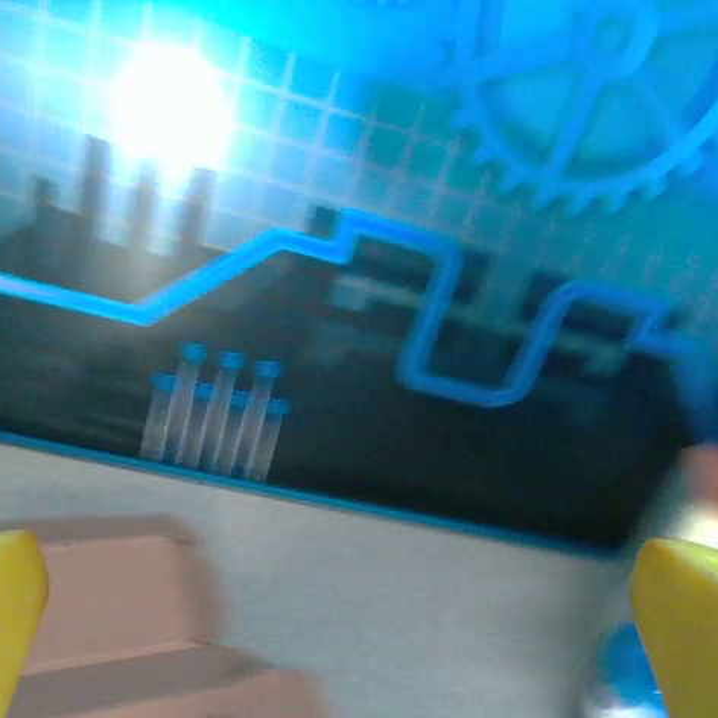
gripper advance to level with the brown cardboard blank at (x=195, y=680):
0.177 m.
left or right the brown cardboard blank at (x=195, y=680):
Left.
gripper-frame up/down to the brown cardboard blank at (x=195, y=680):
0.295 m down.
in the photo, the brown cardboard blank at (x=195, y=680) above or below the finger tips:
Below.
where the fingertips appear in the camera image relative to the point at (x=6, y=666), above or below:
Above.
